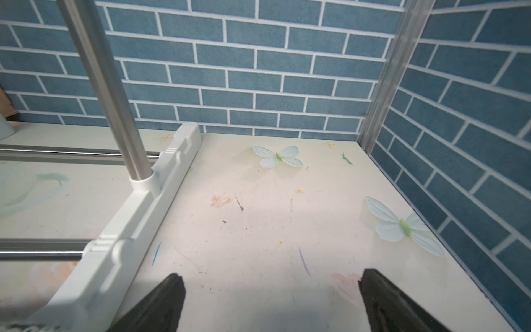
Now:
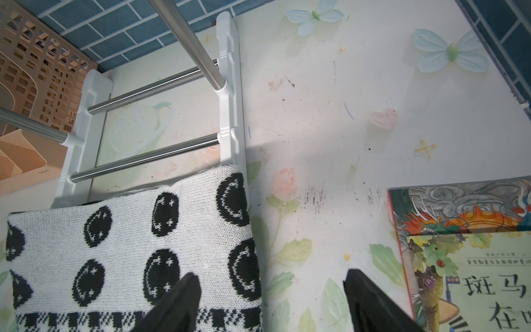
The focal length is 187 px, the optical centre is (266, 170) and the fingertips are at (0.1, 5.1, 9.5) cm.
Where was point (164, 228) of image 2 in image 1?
out of view
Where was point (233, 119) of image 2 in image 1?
[134, 226]
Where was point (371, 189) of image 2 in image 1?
out of view
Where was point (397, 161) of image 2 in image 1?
out of view
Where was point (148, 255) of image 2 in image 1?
out of view
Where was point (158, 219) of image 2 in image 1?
out of view
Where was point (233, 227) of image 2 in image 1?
out of view
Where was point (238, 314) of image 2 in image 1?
out of view
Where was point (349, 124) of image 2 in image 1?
[304, 282]
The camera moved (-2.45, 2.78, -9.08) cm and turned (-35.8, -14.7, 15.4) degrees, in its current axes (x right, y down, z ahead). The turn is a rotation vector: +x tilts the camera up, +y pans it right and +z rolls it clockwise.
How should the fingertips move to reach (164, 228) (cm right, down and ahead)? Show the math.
In image 1: out of view, so can't triangulate
Depth: about 27.6 cm
Right of the camera: about -15.3 cm
Down from the camera: about 8.0 cm
Offset = (right, down, depth) - fingertips = (-15.3, 8.0, 27.6) - (0.1, 5.1, 9.5) = (-15.4, 2.9, 18.1) cm
Would the fingertips close on that exact spot? no
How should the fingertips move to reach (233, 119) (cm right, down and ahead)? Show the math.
In image 1: (134, 226)
Lens distortion: small
Without the rotation = (134, 226) rotated by (35.8, 14.7, -15.4) degrees = (200, 130)
Parallax in x = 200 - 233 = -33 px
Pixels from centre = 200 - 266 = -66 px
Depth = (focal length * move right - pixels from centre * move ahead) / parallax = (187 * (-2.45) - (-66) * (-9.08)) / (-33) = (-458.15 - 599.28) / (-33) = -1057.43 / (-33) = 32.0 cm
Right of the camera: about -5.9 cm
Down from the camera: about -8.1 cm
Offset = (right, down, depth) - fingertips = (-5.9, -8.1, 32.0) - (0.1, 5.1, 9.5) = (-6.0, -13.2, 22.5) cm
Would the fingertips close on that exact spot? no
